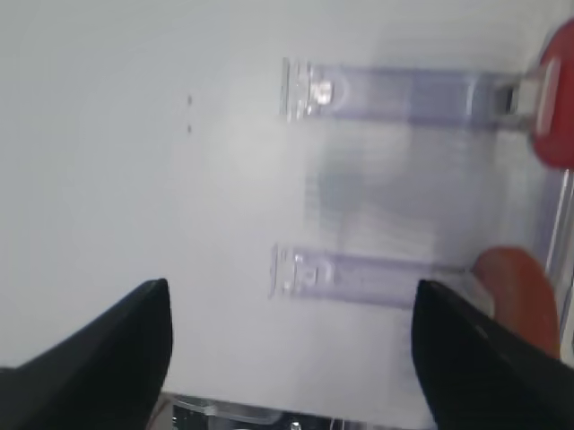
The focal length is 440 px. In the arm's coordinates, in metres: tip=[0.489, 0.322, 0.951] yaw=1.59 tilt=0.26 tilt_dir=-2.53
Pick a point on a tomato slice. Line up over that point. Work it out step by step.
Tomato slice: at (558, 107)
Going straight down, the gripper lands at: (325, 196)
Gap right in the picture ≈ 0.114 m
Gap up in the picture ≈ 0.054 m
Picture right, in the arm's axes = (cos(yaw), sin(yaw)) = (cos(1.59), sin(1.59)) = (-0.019, 1.000)
Picture up, in the arm's axes = (-sin(yaw), cos(yaw)) = (-1.000, -0.019)
Move = gap right · picture right + gap up · picture up = 0.114 · (-0.019, 1.000) + 0.054 · (-1.000, -0.019) = (-0.056, 0.113) m
New position = tip + move = (0.489, 0.322) + (-0.056, 0.113) = (0.433, 0.435) m
Length of the move = √((-0.056)² + 0.113²) = 0.126 m
Lined up before the move (within 0.02 m)? 0.126 ≥ 0.02, so no
